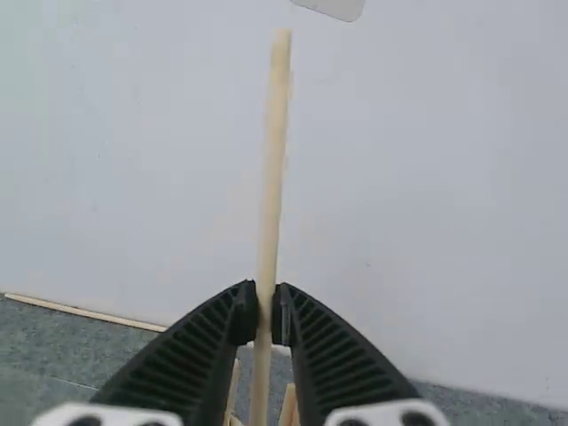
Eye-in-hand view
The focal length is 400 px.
How far back from the lens is the spot at pixel 320,138?
Answer:
About 0.347 meters
Range to the spot at pixel 371,123?
Answer:
About 0.339 meters
Looking at this photo, is the spot at pixel 79,267 farther from the camera than the spot at pixel 461,181?
Answer:
Yes
farther from camera: the spot at pixel 547,409 than the spot at pixel 349,163?
Answer:
Yes
